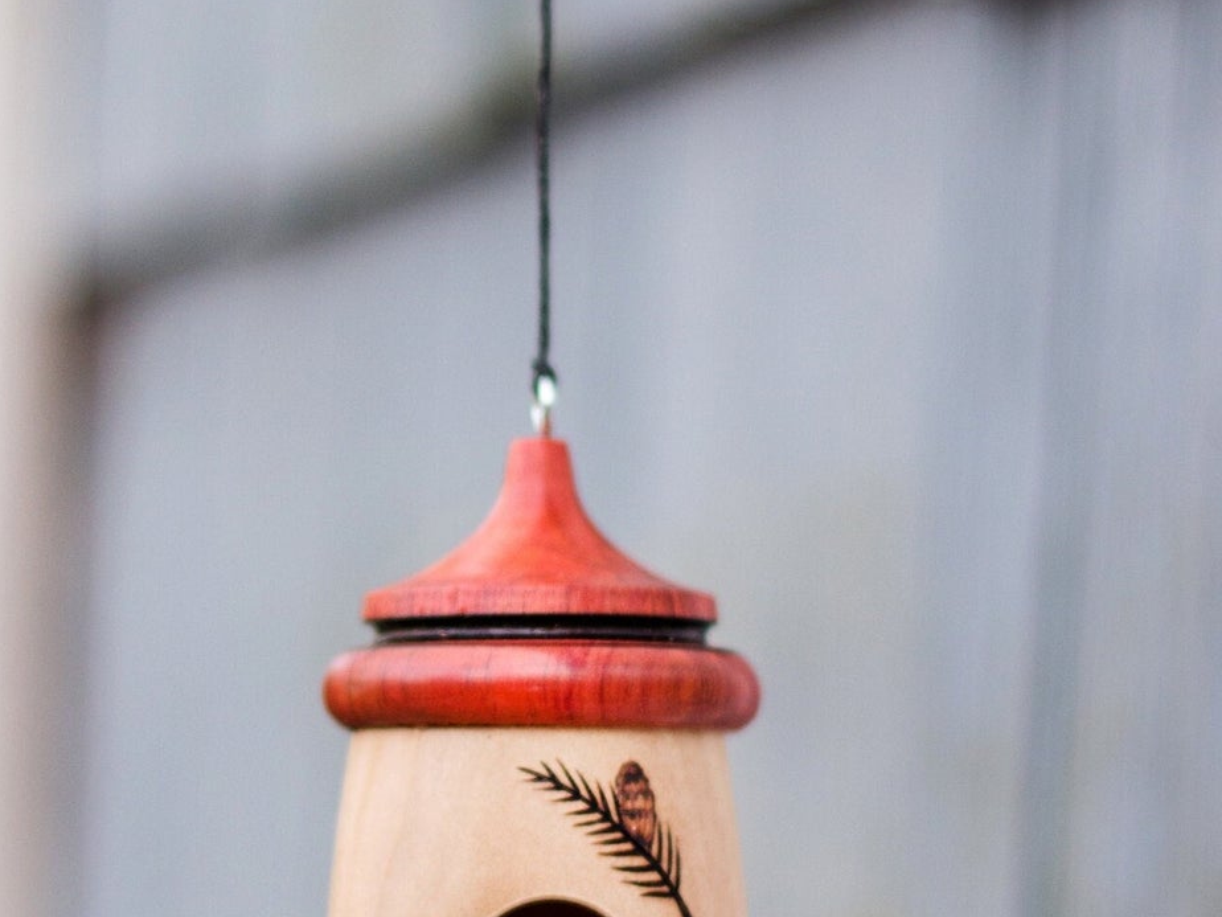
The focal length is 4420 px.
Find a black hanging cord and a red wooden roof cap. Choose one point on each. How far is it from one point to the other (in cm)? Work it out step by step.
Black hanging cord: pixel (546, 118), depth ≈ 59.8 cm
Red wooden roof cap: pixel (540, 629), depth ≈ 59.5 cm
Gap across the image ≈ 6.9 cm
Depth gap = 59.8 − 59.5 = 0.3 cm
Straight-line distance = √(gap across the image² + depth gap²) = √(6.9² + 0.3²) = 6.9 cm
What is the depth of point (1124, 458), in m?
0.714
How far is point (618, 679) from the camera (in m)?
0.591
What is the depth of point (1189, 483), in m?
0.699
